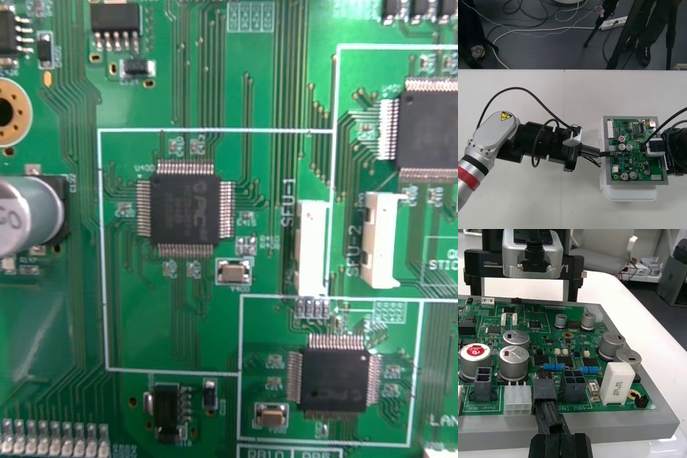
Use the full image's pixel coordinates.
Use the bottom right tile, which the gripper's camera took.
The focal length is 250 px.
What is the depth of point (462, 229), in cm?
265.7
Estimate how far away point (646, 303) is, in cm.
282.8
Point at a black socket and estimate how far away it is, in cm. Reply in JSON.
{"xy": [542, 386], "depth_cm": 13.2}
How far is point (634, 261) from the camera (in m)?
3.100
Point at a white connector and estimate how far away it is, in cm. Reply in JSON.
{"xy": [518, 401], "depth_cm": 12.5}
